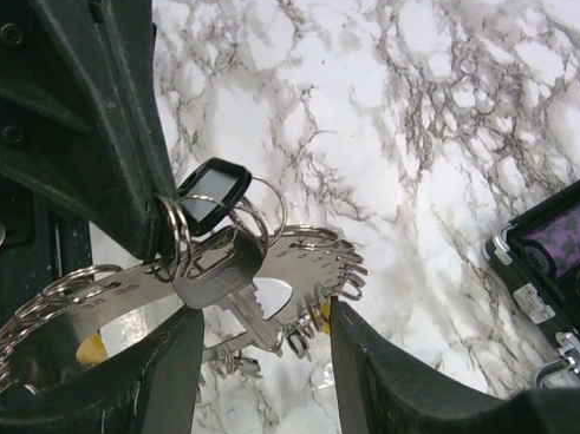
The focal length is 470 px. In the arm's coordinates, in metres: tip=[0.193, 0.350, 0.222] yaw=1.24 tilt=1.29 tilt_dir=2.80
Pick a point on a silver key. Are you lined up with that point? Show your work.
Silver key: at (225, 284)
Spot straight below the gripper: (265, 393)
Offset right in the image ≈ -0.012 m
Offset up in the image ≈ 0.004 m
Image right, in the arm's axes = (cos(yaw), sin(yaw)) = (cos(1.24), sin(1.24)) = (0.325, 0.946)
Image up, in the arm's axes = (-sin(yaw), cos(yaw)) = (-0.946, 0.325)
Move = offset right × image right + offset up × image up = -0.012 × (0.325, 0.946) + 0.004 × (-0.946, 0.325) = (-0.008, -0.010) m
New position = tip + move = (0.193, 0.350) + (-0.008, -0.010) = (0.185, 0.340) m
Length of the move = √((-0.008)² + (-0.010)²) = 0.013 m
Lined up (within 0.02 m)? 0.013 < 0.02, so yes
